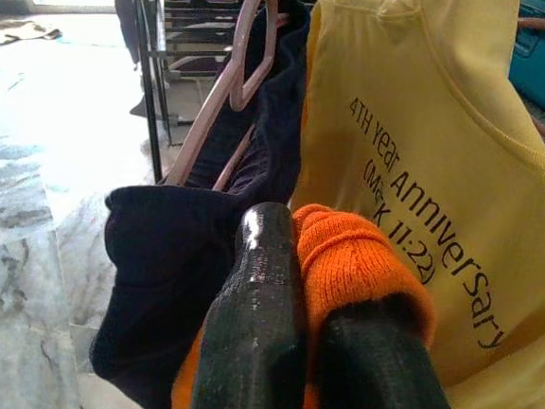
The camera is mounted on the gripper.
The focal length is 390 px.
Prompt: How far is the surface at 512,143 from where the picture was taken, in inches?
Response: Estimated at 8.2 inches.

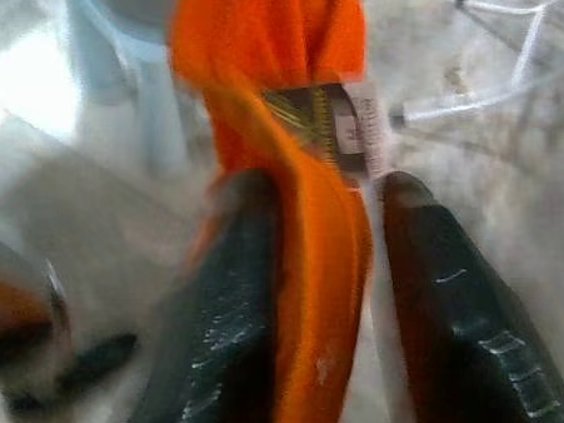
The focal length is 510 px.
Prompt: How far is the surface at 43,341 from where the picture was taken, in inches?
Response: Estimated at 18.1 inches.

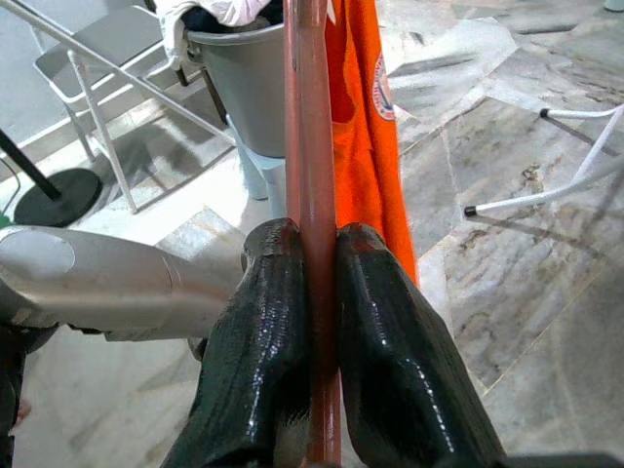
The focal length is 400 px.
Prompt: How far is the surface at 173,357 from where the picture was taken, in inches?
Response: Estimated at 36.7 inches.

